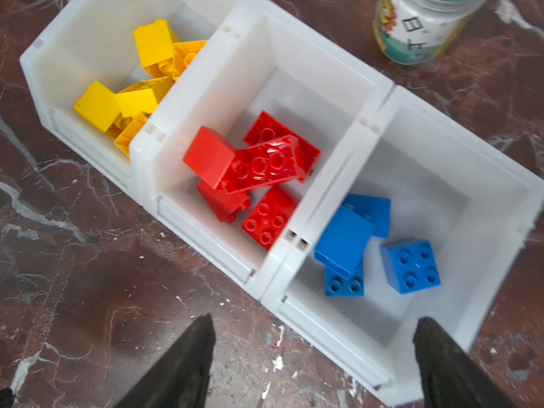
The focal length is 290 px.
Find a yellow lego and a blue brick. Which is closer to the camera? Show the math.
Yellow lego: at (97, 107), depth ≈ 25.5 cm
Blue brick: at (407, 256), depth ≈ 21.9 cm
Depths: 21.9 < 25.5
Closer: blue brick
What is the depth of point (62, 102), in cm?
25.1
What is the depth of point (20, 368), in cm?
24.9
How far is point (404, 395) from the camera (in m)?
0.19
